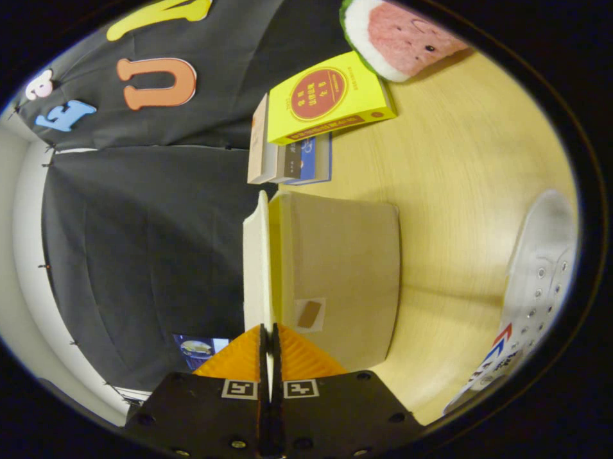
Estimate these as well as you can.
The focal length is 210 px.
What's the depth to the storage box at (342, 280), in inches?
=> 7.9 inches
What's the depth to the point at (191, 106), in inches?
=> 21.1 inches
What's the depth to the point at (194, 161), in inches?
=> 32.2 inches
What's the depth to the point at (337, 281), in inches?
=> 7.8 inches
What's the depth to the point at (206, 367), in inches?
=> 2.8 inches
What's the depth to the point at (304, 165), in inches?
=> 16.8 inches
